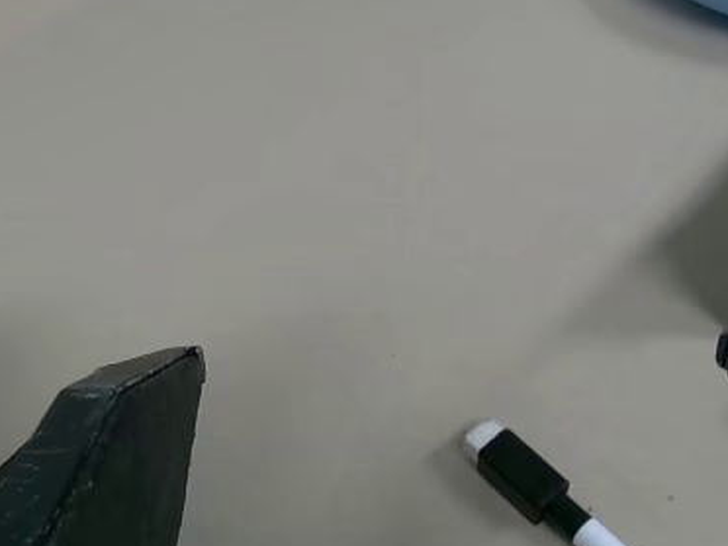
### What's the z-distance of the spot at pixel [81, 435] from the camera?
approximately 0.071 meters

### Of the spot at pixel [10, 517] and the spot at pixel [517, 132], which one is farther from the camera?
the spot at pixel [517, 132]

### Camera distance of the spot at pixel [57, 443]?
approximately 0.071 meters

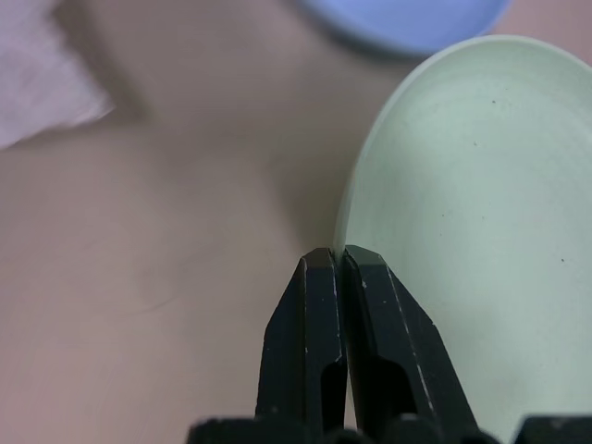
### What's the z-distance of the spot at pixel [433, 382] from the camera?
approximately 0.061 meters

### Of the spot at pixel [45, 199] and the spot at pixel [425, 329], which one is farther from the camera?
the spot at pixel [45, 199]

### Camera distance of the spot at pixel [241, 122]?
approximately 0.166 meters

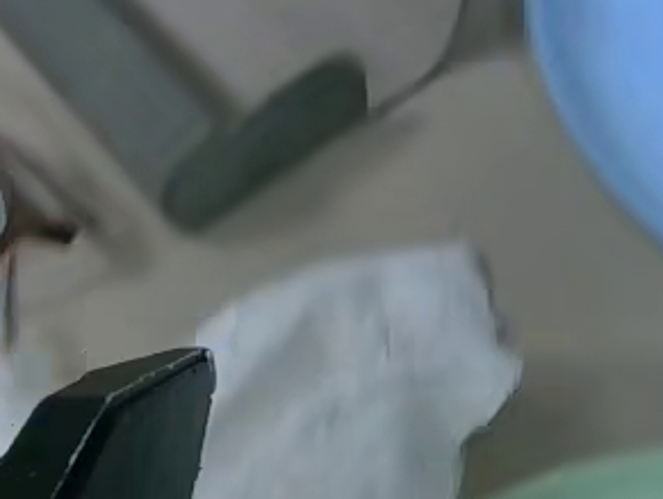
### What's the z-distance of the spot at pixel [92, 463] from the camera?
approximately 0.072 meters

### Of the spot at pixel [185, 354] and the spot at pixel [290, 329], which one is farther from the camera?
the spot at pixel [290, 329]

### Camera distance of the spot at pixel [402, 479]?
approximately 0.160 meters

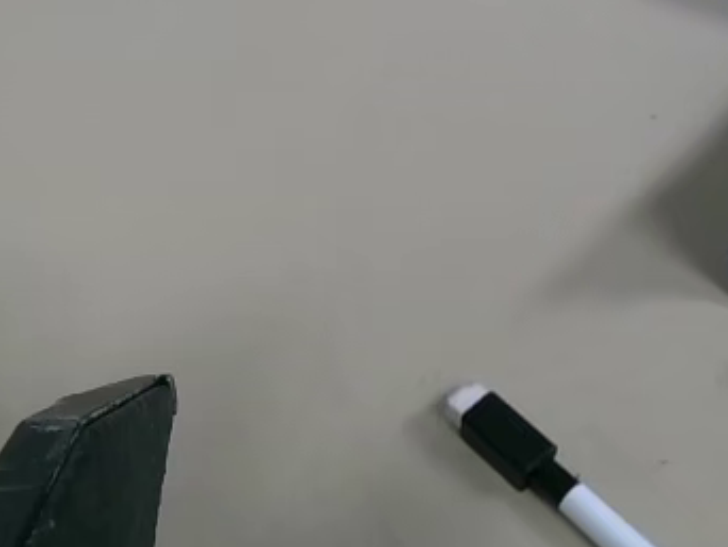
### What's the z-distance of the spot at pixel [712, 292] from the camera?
approximately 0.239 meters

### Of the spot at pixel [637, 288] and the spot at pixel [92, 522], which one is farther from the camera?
the spot at pixel [637, 288]

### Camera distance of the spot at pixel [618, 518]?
approximately 0.196 meters

